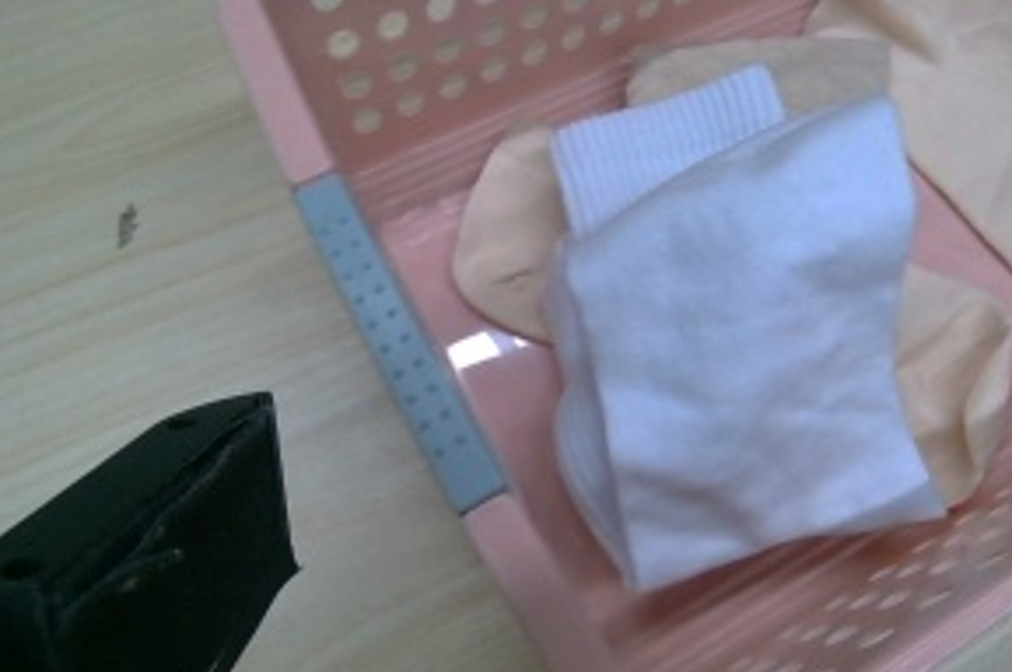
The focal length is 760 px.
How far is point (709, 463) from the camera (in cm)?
18.7
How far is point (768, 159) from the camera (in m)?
0.178
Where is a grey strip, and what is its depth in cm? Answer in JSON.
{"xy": [404, 344], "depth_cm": 15.1}
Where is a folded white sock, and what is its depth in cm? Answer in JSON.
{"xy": [744, 365], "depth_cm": 18.4}
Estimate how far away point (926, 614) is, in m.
0.154
